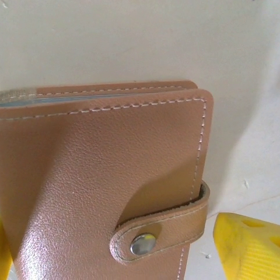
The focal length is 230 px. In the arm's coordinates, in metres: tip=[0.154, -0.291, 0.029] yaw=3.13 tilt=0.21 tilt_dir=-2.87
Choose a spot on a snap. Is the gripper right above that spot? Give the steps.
Snap: pixel (143, 243)
Where the gripper would land: (115, 224)
Offset right in the picture ≈ 0.008 m
Offset up in the picture ≈ 0.000 m
Picture right, in the arm's axes = (cos(yaw), sin(yaw)) = (cos(3.13), sin(3.13)) = (-1.000, 0.012)
Picture up, in the arm's axes = (-sin(yaw), cos(yaw)) = (-0.012, -1.000)
Move = offset right · picture right + offset up · picture up = 0.008 · (-1.000, 0.012) + 0.000 · (-0.012, -1.000) = (-0.008, 0.000) m
Goal = tip + move = (0.154, -0.291) + (-0.008, 0.000) = (0.146, -0.291) m
Distance to move = √((-0.008)² + 0.000²) = 0.008 m
Lined up (within 0.02 m)? 0.008 < 0.02, so yes
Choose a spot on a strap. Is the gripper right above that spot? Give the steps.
Strap: pixel (181, 219)
Where the gripper would land: (115, 224)
Offset right in the picture ≈ 0.024 m
Offset up in the picture ≈ 0.006 m
Picture right, in the arm's axes = (cos(yaw), sin(yaw)) = (cos(3.13), sin(3.13)) = (-1.000, 0.012)
Picture up, in the arm's axes = (-sin(yaw), cos(yaw)) = (-0.012, -1.000)
Move = offset right · picture right + offset up · picture up = 0.024 · (-1.000, 0.012) + 0.006 · (-0.012, -1.000) = (-0.024, -0.006) m
Goal = tip + move = (0.154, -0.291) + (-0.024, -0.006) = (0.130, -0.297) m
Distance to move = √((-0.024)² + (-0.006)²) = 0.025 m
Lined up (within 0.02 m)? 0.025 ≥ 0.02, so no
